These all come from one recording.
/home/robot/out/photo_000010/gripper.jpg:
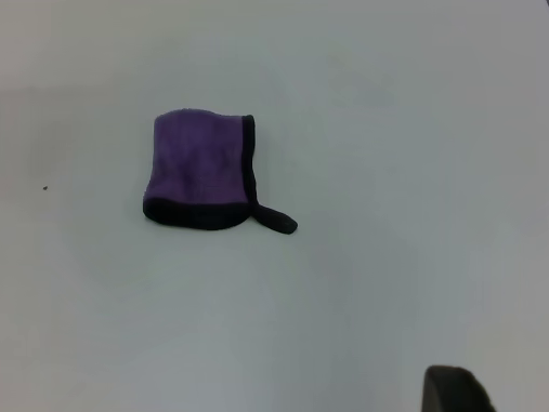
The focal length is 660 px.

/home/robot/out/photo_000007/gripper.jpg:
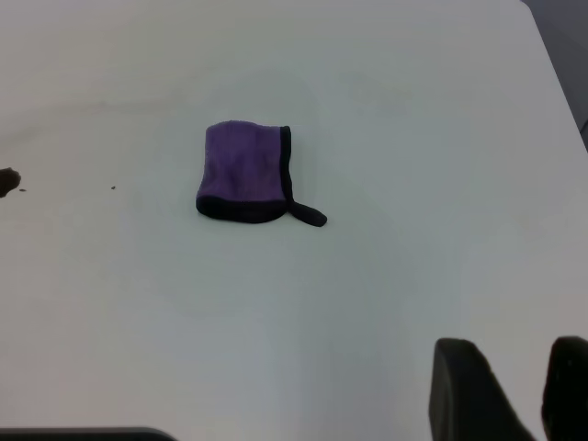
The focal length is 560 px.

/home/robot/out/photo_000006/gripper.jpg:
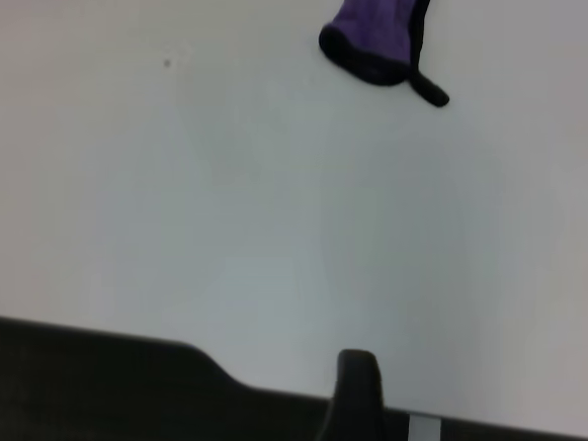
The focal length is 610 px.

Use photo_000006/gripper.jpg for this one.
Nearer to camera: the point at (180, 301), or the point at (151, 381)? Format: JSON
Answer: {"value": "point at (180, 301)"}
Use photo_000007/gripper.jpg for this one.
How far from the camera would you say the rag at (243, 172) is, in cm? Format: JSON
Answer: {"value_cm": 58}
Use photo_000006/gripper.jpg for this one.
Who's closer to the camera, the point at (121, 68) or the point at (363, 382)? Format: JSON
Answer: {"value": "point at (363, 382)"}
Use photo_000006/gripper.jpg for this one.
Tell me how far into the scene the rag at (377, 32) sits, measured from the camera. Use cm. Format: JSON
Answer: {"value_cm": 55}
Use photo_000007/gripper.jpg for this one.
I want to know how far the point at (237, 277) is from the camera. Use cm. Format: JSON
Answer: {"value_cm": 53}
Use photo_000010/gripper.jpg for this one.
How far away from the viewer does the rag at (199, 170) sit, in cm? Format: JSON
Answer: {"value_cm": 58}
